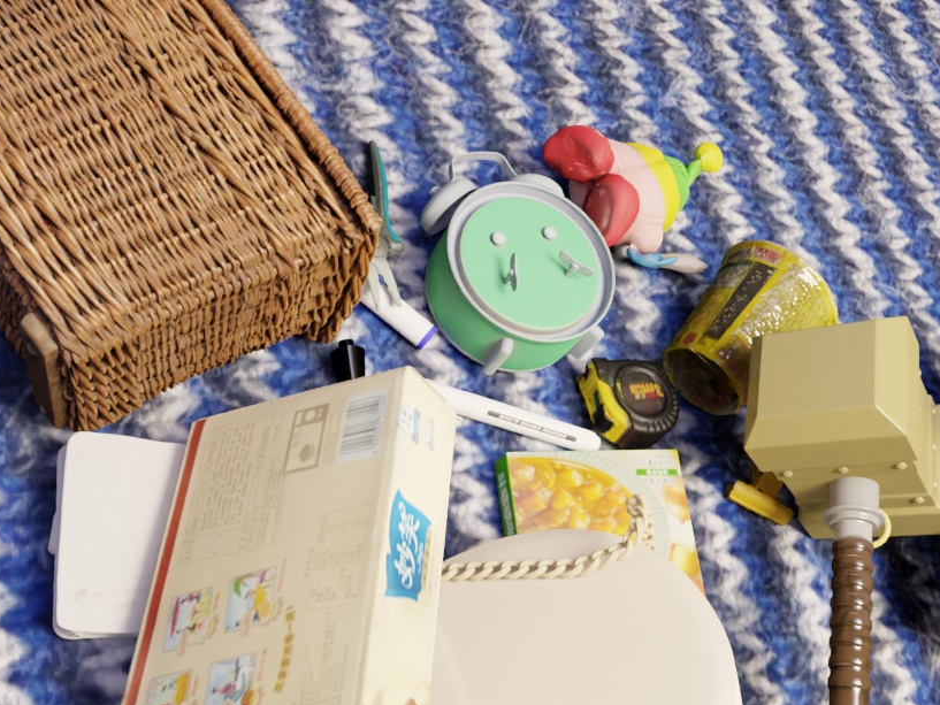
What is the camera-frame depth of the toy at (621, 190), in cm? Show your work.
Edges: (546, 141), (720, 169)
Actual size across the line of sight ≈ 13.3 cm
Apparent size = √((720 - 546)² + (169 - 141)²) = 176 px
Focal length ≈ 1060 px
Distance = focal length × actual size / apparent size = 1060 × 13.3 / 176 = 80.1 cm
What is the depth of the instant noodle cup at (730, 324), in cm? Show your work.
Edges: (672, 382), (808, 262)
Actual size across the line of sight ≈ 13.4 cm
Apparent size = √((808 - 672)² + (382 - 262)²) = 181 px
Distance = focal length × actual size / apparent size = 1060 × 13.4 / 181 = 78.5 cm
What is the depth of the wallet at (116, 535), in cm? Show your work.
Edges: (122, 434), (94, 638)
Actual size across the line of sight ≈ 11.5 cm
Apparent size = √((122 - 94)² + (638 - 434)²) = 206 px
Distance = focal length × actual size / apparent size = 1060 × 11.5 / 206 = 59.2 cm
